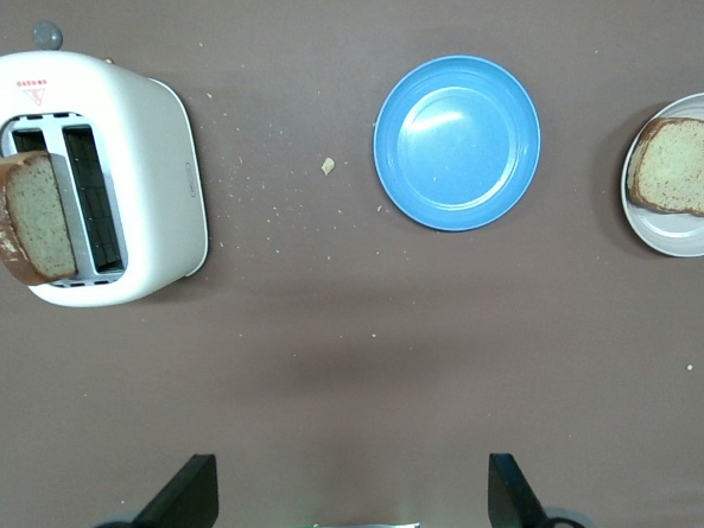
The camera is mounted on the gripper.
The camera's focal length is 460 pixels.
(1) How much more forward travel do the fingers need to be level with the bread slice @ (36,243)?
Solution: It's 21.1 cm.
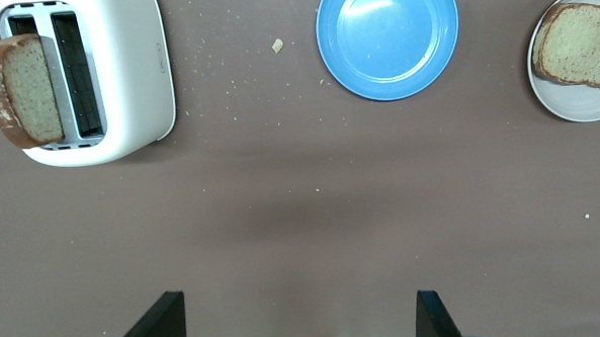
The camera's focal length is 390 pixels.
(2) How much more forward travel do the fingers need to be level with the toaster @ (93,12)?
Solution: It's 24.4 cm.
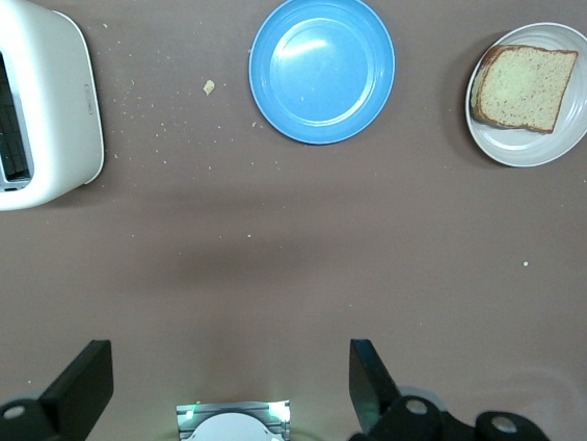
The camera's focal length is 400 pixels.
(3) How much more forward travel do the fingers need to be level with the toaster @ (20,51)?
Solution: It's 24.4 cm.
